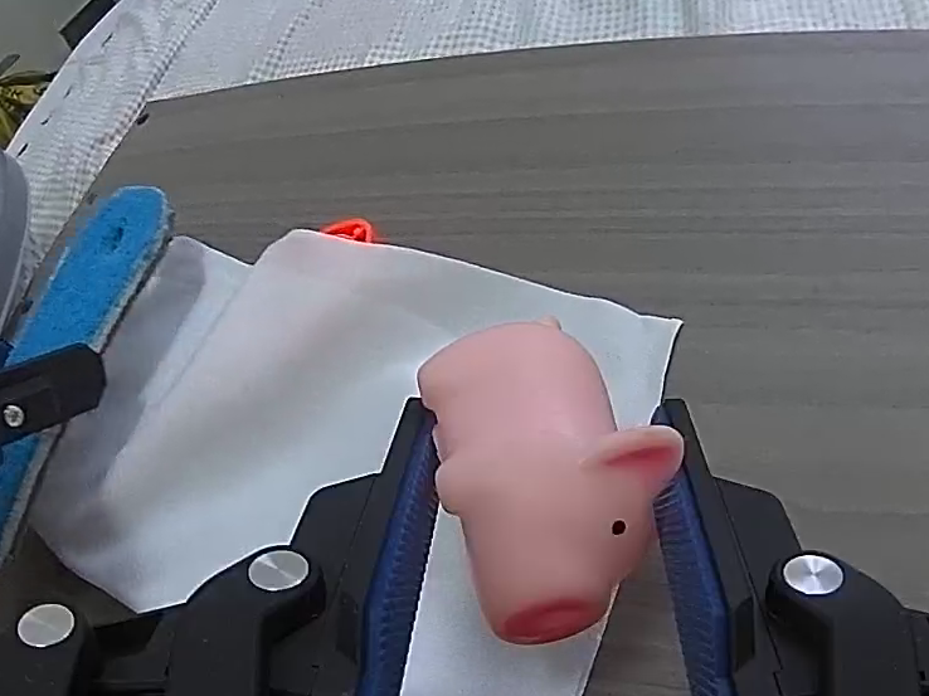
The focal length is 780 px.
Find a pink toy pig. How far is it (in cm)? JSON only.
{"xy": [549, 490], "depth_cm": 9.8}
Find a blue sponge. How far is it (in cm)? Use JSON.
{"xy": [101, 268], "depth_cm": 21.0}
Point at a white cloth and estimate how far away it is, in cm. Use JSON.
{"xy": [262, 381], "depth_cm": 18.5}
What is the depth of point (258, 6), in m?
0.578
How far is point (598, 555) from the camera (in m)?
0.096
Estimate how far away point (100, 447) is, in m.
0.189
